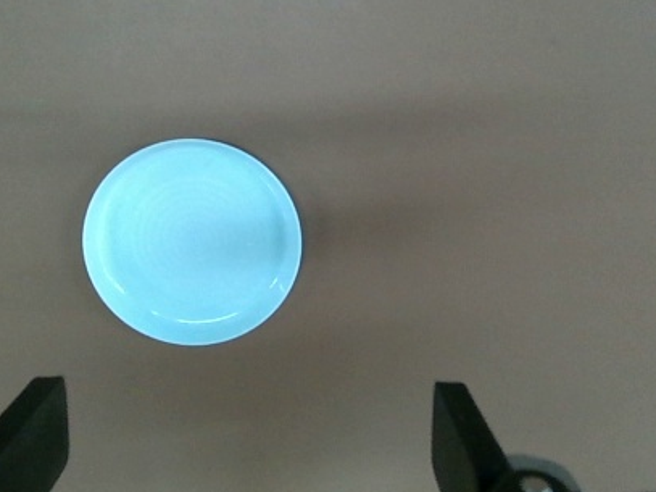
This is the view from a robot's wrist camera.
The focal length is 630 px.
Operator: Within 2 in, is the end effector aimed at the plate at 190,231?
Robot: No.
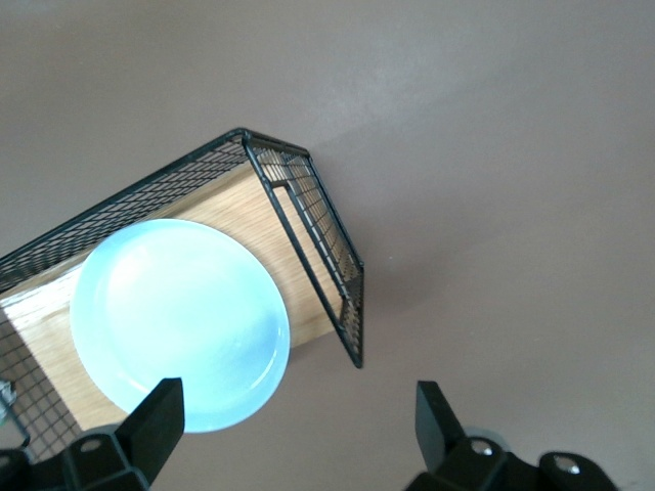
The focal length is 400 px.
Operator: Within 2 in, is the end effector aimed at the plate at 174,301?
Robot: No.
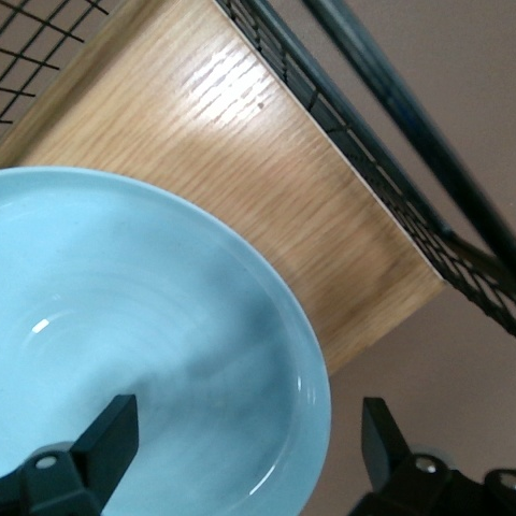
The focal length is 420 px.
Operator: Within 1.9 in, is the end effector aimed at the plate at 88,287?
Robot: No.
